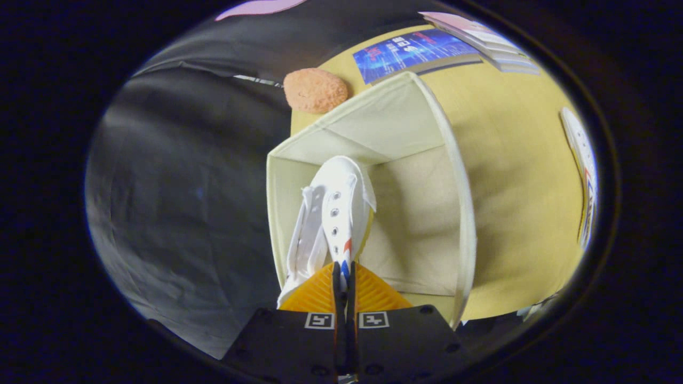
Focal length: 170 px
[INFO] the spot at pixel (299, 120) camera distance: 18.4 inches
[INFO] the spot at pixel (222, 241) camera range: 17.2 inches
[INFO] est. distance the spot at pixel (231, 226) to the spot at pixel (332, 74): 22.1 inches
[INFO] the spot at pixel (201, 206)-the spot at pixel (255, 258) closer to camera: The spot at pixel (201, 206)
[INFO] distance between the spot at pixel (253, 285) and the spot at pixel (201, 206): 13.8 inches
[INFO] viewer distance to the spot at pixel (332, 74): 11.4 inches
[INFO] the spot at pixel (255, 258) to the spot at pixel (299, 120) straight line: 21.0 inches
